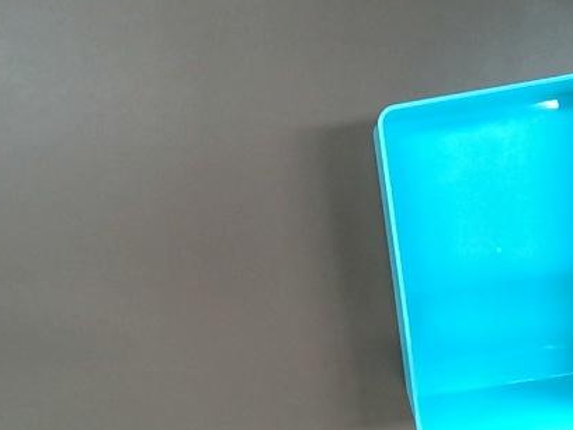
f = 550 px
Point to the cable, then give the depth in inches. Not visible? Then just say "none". none
